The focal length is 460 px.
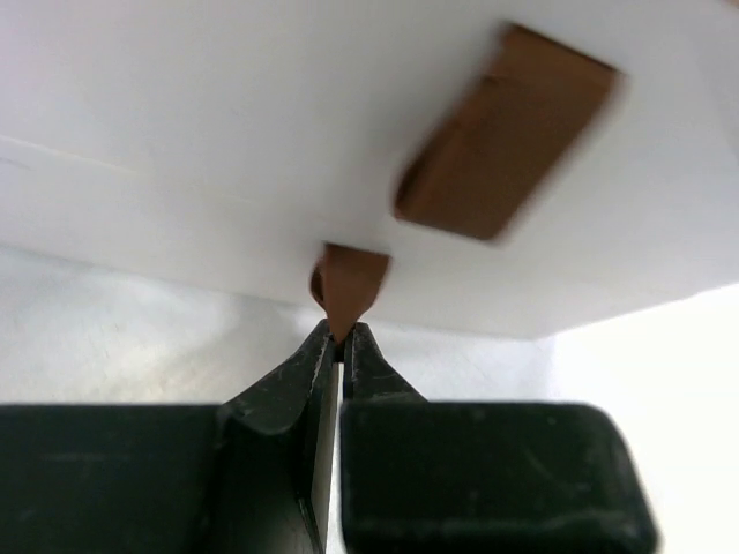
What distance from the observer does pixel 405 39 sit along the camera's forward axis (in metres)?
0.066

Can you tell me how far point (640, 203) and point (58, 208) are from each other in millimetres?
148

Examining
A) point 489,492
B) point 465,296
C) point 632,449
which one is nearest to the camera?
point 489,492

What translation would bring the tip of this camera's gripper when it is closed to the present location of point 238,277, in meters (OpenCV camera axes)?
(-0.038, -0.018, 0.010)

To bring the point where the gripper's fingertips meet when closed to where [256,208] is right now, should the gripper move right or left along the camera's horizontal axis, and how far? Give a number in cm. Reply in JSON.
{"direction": "left", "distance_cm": 2.1}

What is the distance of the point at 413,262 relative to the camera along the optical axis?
0.140 meters

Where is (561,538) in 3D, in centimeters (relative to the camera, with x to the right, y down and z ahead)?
(1.3, 1.6, 2.8)

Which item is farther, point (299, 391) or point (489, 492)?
point (299, 391)

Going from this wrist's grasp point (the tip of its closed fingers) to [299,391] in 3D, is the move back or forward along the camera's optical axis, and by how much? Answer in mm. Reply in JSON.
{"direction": "back", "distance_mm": 62}

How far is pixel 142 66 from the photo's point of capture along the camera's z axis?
0.245 ft

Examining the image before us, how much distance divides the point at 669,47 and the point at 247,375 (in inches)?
5.94

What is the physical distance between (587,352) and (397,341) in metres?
0.108

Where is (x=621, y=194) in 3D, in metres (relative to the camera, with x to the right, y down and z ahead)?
(0.058, -0.019, 0.100)

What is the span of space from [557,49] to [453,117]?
0.018 meters

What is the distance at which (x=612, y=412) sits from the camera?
227 mm

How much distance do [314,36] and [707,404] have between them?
296 millimetres

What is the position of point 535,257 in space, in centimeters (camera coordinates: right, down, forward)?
(5.1, -0.7, 13.2)

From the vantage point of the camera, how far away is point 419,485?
0.030 meters

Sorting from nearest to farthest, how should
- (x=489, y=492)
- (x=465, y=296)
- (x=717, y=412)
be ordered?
(x=489, y=492) < (x=465, y=296) < (x=717, y=412)

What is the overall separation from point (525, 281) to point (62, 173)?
0.135 metres

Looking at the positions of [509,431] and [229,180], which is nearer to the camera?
[509,431]

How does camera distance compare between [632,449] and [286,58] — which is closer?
[286,58]

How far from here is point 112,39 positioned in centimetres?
7.0

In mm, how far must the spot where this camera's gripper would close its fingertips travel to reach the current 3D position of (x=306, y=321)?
37

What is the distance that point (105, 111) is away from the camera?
0.085 metres

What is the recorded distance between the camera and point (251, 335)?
0.566ft

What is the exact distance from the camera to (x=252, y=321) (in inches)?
6.86
